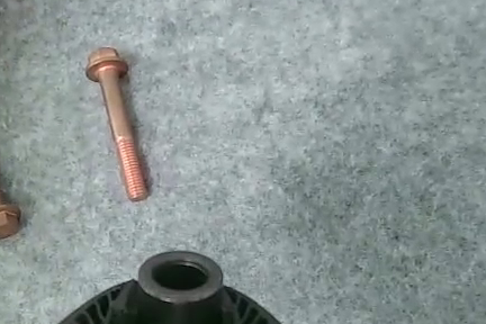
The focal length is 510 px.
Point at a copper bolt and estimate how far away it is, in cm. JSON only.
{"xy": [108, 68], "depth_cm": 24.3}
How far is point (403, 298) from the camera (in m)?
0.203
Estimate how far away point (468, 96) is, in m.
0.214
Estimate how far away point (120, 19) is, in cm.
26.2
